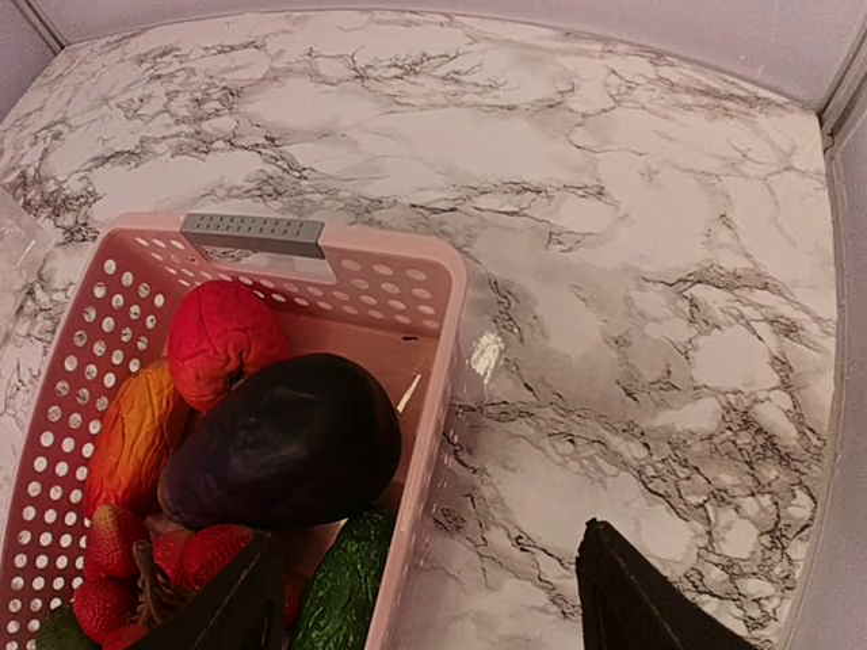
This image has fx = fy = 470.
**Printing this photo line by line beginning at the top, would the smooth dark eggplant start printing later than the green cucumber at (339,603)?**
no

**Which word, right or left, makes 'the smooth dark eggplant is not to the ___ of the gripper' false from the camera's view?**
left

